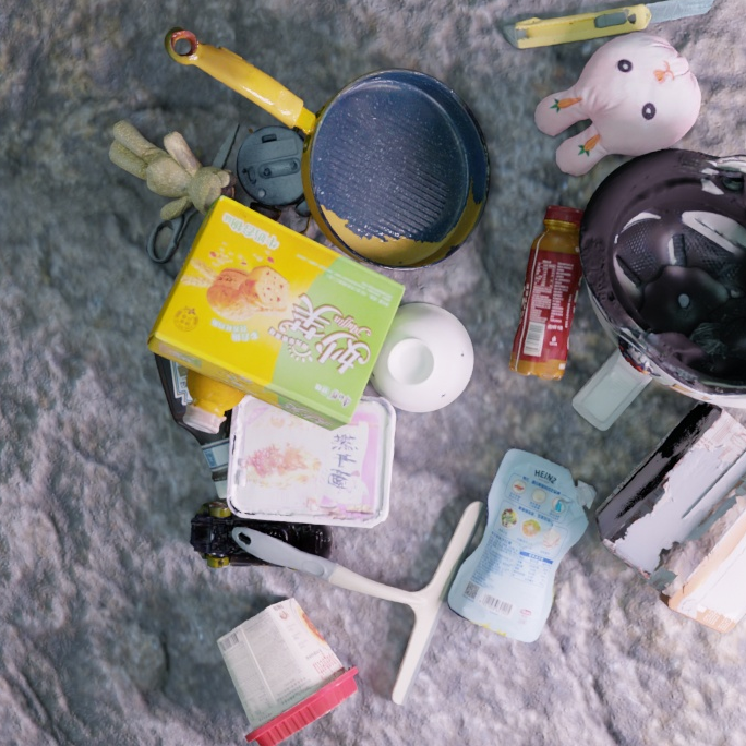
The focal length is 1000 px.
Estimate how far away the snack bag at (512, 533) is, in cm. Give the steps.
Edges: (555, 463), (486, 628)
Actual size ≈ 19.0 cm
Apparent size = √((555 - 486)² + (628 - 463)²) = 179 px
Distance = focal length · actual size / apparent size = 1000 · 19.0 / 179 = 106.1 cm
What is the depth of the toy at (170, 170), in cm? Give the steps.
Edges: (111, 129), (210, 207)
Actual size ≈ 13.4 cm
Apparent size = √((210 - 111)² + (207 - 129)²) = 126 px
Distance = focal length · actual size / apparent size = 1000 · 13.4 / 126 = 106.3 cm
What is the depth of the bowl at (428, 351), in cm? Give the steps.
Edges: (421, 302), (421, 413)
Actual size ≈ 11.6 cm
Apparent size = 413 - 302 = 111 px
Distance = focal length · actual size / apparent size = 1000 · 11.6 / 111 = 104.5 cm
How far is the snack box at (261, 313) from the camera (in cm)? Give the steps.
Edges: (179, 269), (375, 362)
Actual size ≈ 21.3 cm
Apparent size = √((375 - 179)² + (362 - 269)²) = 217 px
Distance = focal length · actual size / apparent size = 1000 · 21.3 / 217 = 98.2 cm
